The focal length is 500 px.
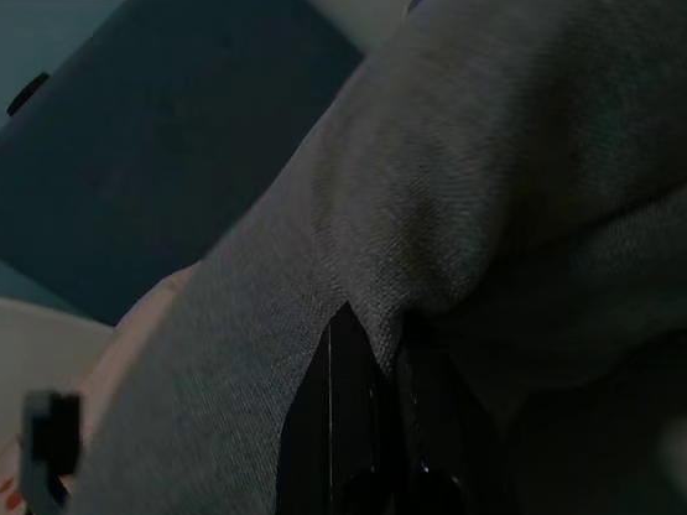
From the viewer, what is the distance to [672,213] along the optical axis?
0.097 metres

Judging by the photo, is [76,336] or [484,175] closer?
[484,175]

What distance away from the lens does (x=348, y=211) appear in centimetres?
10.3

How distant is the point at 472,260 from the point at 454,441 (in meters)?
0.033

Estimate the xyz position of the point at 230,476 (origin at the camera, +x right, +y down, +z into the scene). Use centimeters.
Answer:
(-2.3, 4.4, 10.0)

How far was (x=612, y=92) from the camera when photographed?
92 mm

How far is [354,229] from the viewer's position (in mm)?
99

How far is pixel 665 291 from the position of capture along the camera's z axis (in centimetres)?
10.6

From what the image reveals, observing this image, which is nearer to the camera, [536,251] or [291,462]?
[291,462]

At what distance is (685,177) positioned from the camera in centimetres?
9.7

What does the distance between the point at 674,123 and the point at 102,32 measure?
1038mm

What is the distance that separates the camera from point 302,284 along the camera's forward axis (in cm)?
11.3

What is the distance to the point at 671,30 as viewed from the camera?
9.0 centimetres

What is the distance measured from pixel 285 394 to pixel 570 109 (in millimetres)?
78

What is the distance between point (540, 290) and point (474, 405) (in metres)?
0.035

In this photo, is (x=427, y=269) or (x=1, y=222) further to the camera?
(x=1, y=222)

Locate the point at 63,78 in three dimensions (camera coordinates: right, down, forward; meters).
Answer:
(-0.499, -0.319, 0.872)

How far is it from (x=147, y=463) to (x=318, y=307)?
0.051m

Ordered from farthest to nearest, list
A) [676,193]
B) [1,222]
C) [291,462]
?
[1,222] > [676,193] > [291,462]

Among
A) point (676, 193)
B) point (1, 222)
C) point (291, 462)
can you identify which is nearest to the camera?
point (291, 462)

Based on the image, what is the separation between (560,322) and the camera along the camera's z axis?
109mm

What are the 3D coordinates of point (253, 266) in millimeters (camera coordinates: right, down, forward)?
(-23, 2, 126)

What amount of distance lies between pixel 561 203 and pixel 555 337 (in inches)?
1.25
